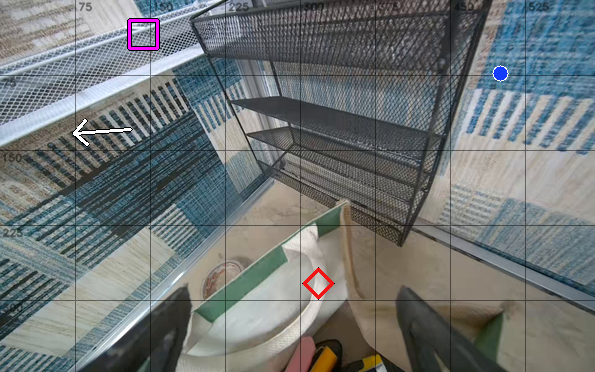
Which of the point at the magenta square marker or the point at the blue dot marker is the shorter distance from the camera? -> The point at the blue dot marker
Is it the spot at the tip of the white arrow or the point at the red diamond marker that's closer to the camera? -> The point at the red diamond marker
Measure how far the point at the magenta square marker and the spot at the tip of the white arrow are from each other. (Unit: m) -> Around 0.18 meters
